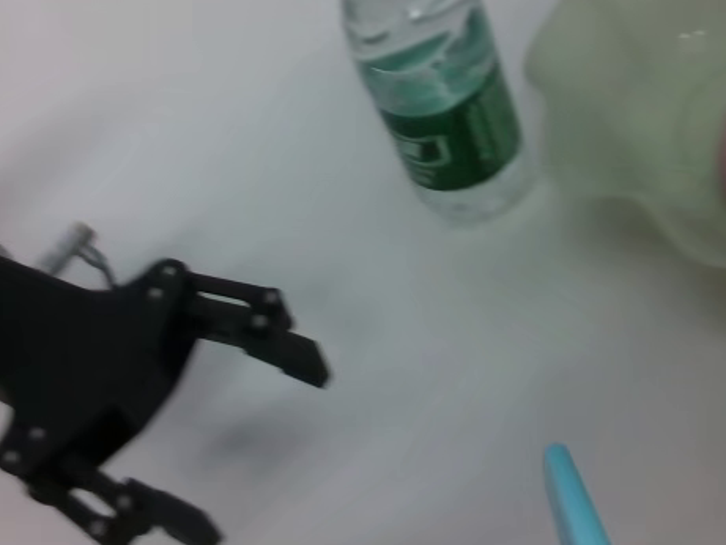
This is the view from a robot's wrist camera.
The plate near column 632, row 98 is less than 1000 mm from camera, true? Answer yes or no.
Yes
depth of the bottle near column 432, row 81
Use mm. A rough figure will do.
The depth is 389 mm.
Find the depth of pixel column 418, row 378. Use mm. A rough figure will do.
429 mm or so.
